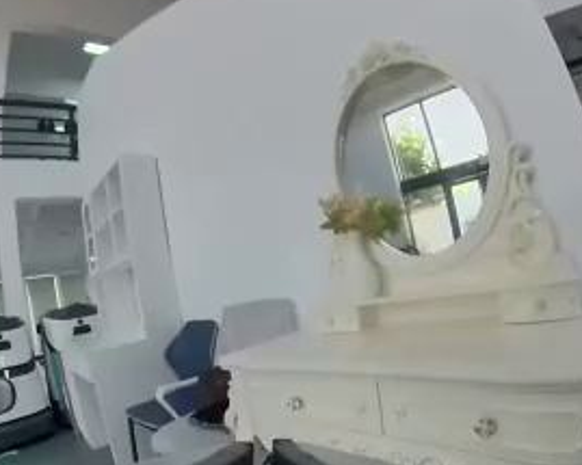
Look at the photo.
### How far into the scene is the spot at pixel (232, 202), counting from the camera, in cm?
about 146.0cm

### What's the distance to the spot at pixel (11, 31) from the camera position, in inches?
about 118.3in

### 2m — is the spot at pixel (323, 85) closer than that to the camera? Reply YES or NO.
YES

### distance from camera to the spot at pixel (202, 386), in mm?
about 1224mm

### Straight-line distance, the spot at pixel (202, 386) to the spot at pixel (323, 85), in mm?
about 1245mm

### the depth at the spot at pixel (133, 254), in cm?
about 172.2cm

